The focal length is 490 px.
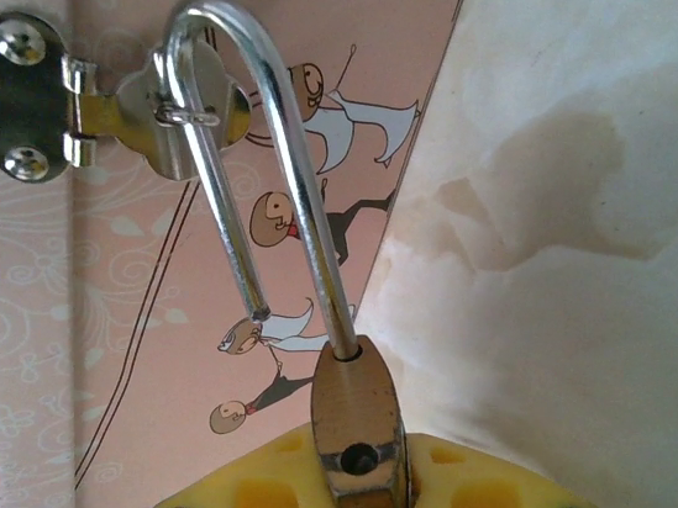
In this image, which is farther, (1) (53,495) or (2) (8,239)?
(1) (53,495)

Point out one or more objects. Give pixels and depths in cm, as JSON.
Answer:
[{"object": "small brass-coloured padlock", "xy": [358, 424], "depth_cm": 7.7}]

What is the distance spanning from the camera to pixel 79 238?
95 millimetres

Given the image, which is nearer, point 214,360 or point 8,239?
point 8,239

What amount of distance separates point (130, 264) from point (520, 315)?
0.081m

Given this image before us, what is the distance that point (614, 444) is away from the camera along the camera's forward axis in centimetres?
8.0

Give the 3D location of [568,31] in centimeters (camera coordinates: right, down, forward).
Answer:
(4.0, -3.8, 8.3)

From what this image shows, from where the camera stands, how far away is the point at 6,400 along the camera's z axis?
0.341 ft

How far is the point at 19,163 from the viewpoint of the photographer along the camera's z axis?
0.079 m

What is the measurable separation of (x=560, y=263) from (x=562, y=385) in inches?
0.90

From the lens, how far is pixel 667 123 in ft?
0.234

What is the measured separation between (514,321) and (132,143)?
0.078 metres

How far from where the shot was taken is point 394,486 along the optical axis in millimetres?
71

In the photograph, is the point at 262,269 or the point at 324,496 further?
the point at 262,269

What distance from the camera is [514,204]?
0.094 meters

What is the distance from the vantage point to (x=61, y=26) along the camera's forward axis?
0.072 m

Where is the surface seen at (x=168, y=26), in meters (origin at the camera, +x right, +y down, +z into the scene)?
(-0.025, -0.033, 0.073)
